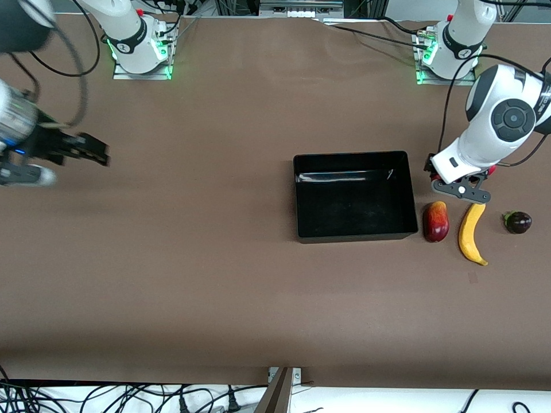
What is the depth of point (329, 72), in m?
1.260
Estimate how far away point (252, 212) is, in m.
1.110
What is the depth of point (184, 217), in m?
1.103
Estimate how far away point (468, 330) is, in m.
1.000
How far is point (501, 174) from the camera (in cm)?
114.4
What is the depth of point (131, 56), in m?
1.207
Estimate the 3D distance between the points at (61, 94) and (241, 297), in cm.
90.6
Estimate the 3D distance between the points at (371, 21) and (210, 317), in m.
1.136
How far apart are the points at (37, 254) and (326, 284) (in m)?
0.824
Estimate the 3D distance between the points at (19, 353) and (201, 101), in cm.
87.7
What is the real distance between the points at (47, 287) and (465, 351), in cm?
114.3
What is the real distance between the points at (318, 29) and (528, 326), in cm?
111.6
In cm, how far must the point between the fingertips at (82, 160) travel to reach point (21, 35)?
29.8
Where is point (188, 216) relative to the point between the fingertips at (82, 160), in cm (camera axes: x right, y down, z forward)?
9.7, 11.8, 38.4
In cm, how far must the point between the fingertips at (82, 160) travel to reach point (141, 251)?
41.3
